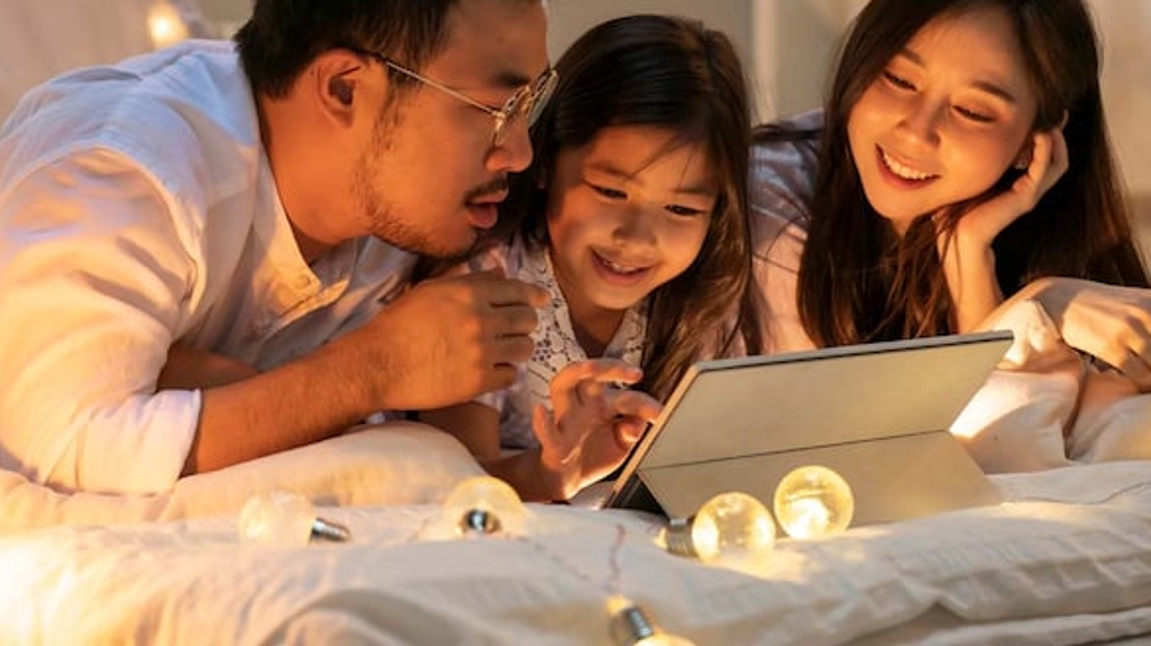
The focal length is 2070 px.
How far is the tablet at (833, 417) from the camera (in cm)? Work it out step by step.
Edge pixels: (603, 505), (979, 466)
Actual span ≈ 29.8 cm
Apparent span = √((979 − 603)² + (505 − 466)²) = 378 px
Depth = focal length × actual span ÷ apparent span = 2070 × 29.8 ÷ 378 = 163.2 cm
